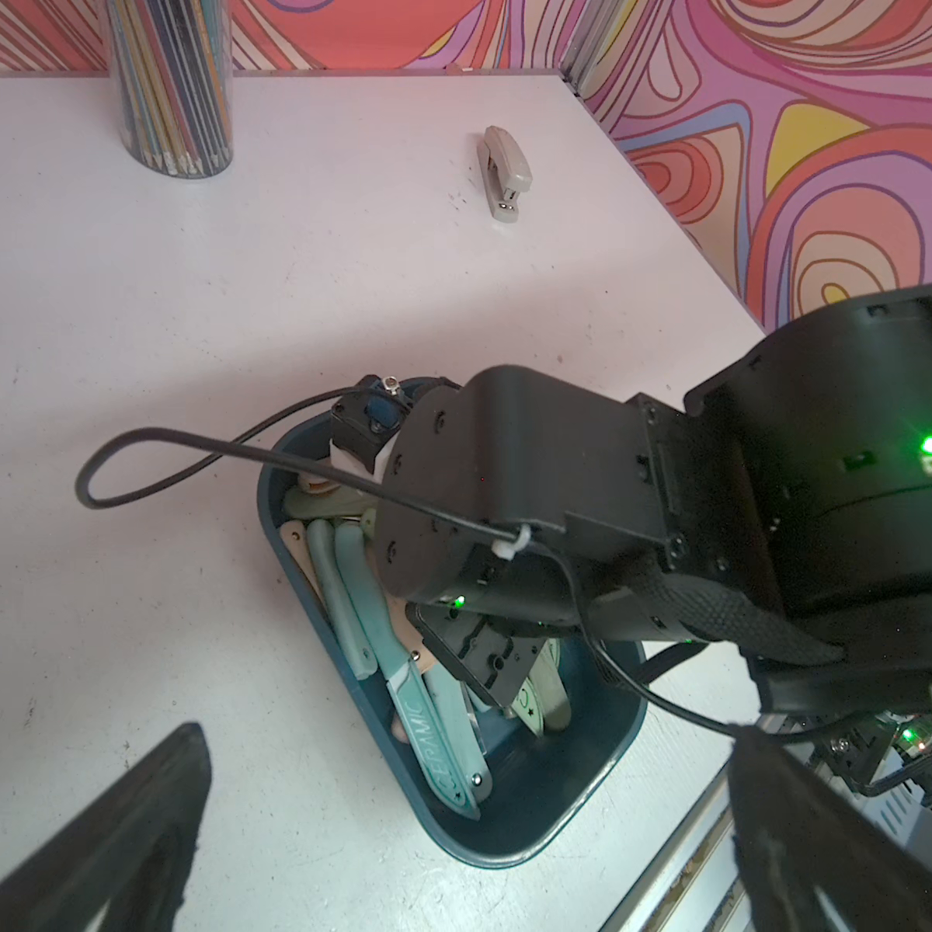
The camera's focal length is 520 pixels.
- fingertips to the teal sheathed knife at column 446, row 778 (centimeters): 23
